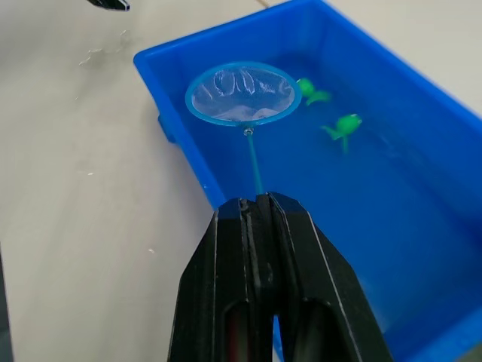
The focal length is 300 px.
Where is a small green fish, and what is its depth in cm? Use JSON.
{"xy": [347, 124], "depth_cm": 26.1}
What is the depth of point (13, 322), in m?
0.23
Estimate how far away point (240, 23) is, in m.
0.28
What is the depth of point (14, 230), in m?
0.28
